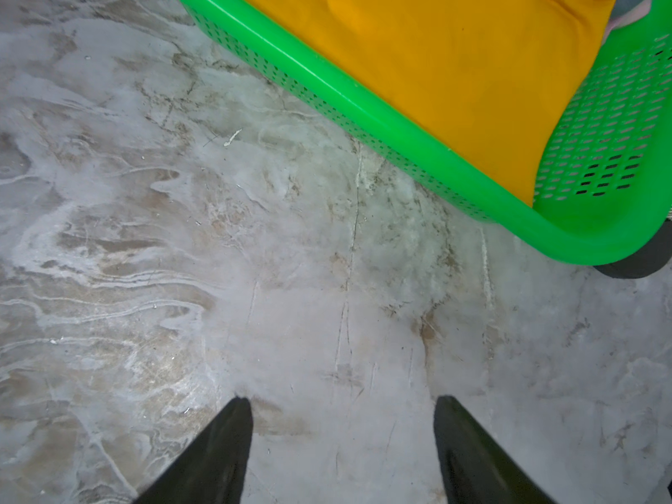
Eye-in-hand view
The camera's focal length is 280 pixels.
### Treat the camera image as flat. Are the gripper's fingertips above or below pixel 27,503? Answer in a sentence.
The gripper's fingertips appear above pixel 27,503 in the camera image.

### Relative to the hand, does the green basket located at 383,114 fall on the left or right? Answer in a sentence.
Measured against the claw, the green basket located at 383,114 lies right.

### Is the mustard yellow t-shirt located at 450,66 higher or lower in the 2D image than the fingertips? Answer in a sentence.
The mustard yellow t-shirt located at 450,66 is higher in the 2D image.

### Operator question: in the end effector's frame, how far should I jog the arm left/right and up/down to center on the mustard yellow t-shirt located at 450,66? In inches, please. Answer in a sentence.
Aligning the claw with the mustard yellow t-shirt located at 450,66 in the gripper's own frame takes 2.6 in to the right and 4.2 in up.

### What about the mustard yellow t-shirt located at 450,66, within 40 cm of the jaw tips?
yes

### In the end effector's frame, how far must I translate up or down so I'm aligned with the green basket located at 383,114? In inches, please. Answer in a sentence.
The gripper's vertical error to the green basket located at 383,114, expressed in its own frame, is 3.2 in up.

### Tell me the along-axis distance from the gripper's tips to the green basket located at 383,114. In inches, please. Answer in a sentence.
The gripper's remaining advance to be level with the green basket located at 383,114 is 3.5 in.

